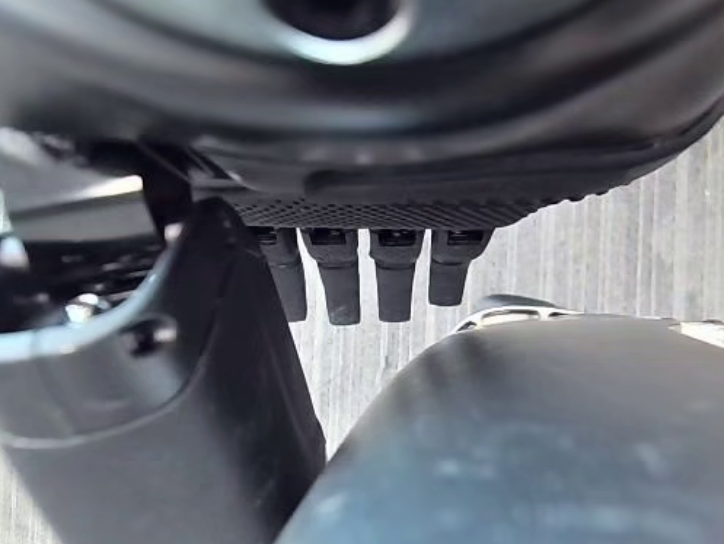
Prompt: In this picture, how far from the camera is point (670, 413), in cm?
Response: About 7.7 centimetres.

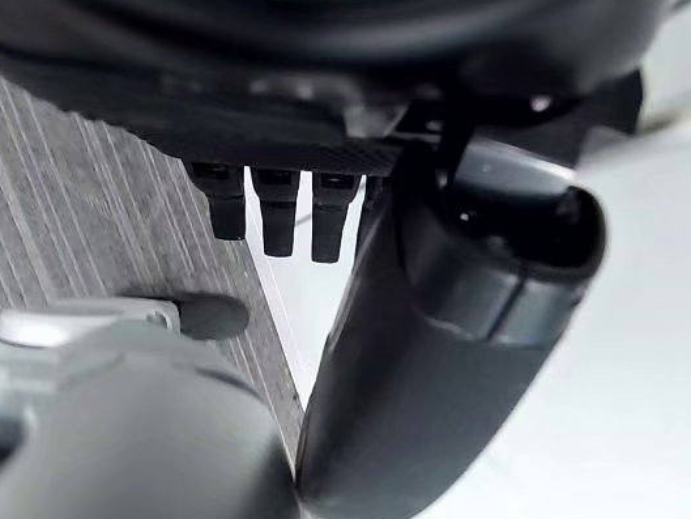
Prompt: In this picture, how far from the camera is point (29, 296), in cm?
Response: About 49.3 centimetres.

